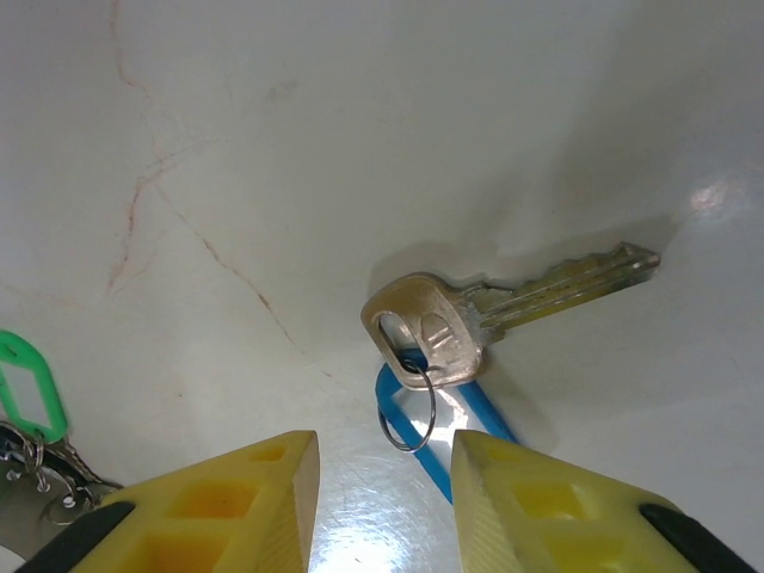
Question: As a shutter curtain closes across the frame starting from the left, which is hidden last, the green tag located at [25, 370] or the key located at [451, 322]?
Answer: the key

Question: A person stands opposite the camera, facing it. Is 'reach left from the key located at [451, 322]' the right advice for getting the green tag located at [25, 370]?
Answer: no

